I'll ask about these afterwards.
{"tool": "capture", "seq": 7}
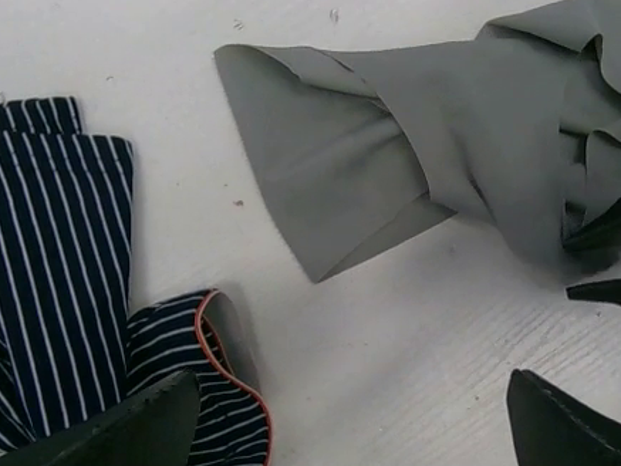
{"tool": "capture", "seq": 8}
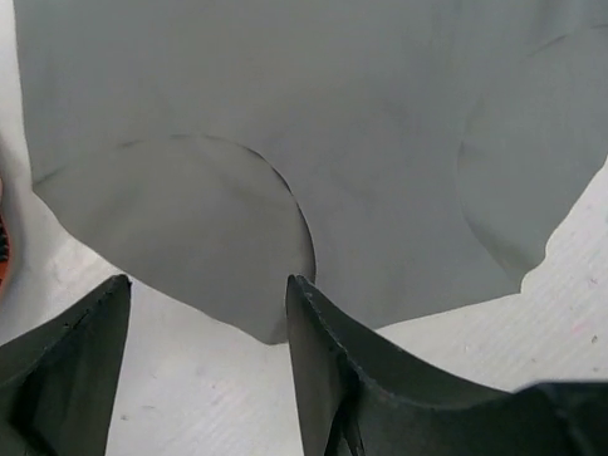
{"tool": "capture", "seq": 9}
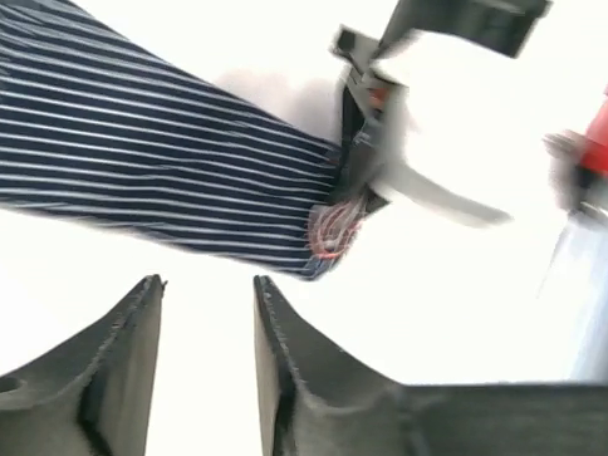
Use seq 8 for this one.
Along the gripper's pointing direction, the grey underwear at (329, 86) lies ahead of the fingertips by 12.2 cm.
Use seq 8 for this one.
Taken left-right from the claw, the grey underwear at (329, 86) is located 5.5 cm to the right.
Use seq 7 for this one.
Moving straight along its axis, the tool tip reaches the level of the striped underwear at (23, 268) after 7.1 cm.
